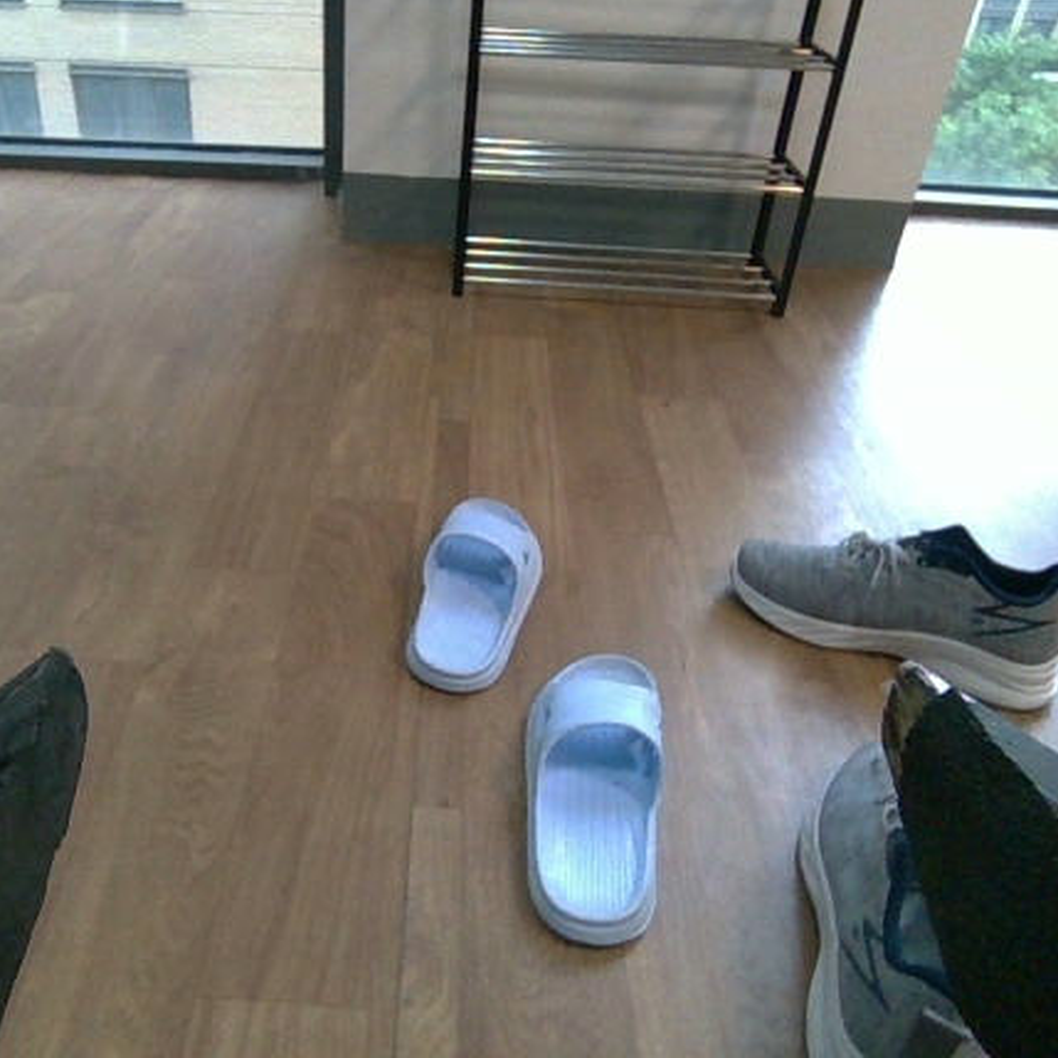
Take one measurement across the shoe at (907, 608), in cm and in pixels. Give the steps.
True size: about 10.8 cm
Endpoints: (893, 654), (933, 532)
Size in the image = sqrt((933 - 893)^2 + (654 - 532)^2) = 128 px
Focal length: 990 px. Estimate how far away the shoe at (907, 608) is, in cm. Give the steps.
Distance = focal length * true size / size in the image = 990 * 10.8 / 128 = 83.5 cm
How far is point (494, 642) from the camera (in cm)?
82.1
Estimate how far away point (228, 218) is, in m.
1.889
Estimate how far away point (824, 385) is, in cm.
128.7
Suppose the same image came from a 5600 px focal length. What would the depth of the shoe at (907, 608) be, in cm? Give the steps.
Distance = focal length * true size / size in the image = 5600 * 10.8 / 128 = 472.5 cm
